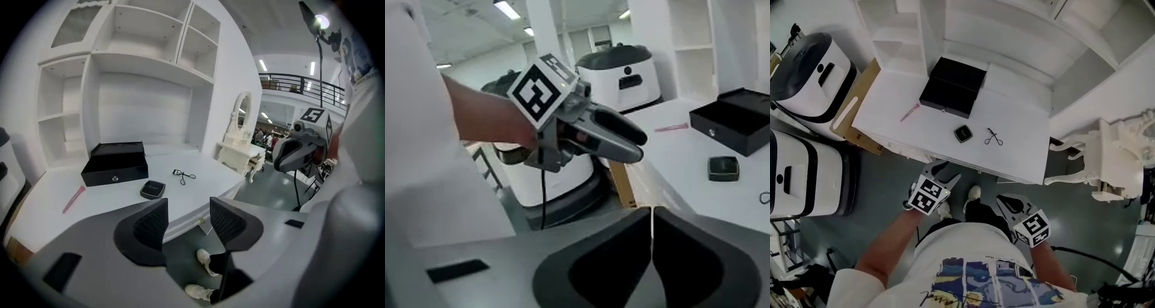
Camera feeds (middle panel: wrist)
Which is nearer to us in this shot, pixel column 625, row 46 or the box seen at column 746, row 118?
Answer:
box seen at column 746, row 118
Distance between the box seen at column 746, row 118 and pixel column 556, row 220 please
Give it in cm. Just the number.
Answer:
135.7
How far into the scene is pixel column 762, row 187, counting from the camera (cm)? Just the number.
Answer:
23.0
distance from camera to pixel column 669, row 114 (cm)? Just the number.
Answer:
64.7
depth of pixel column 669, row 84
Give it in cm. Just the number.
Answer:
112.6
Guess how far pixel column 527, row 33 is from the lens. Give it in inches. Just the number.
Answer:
161.9
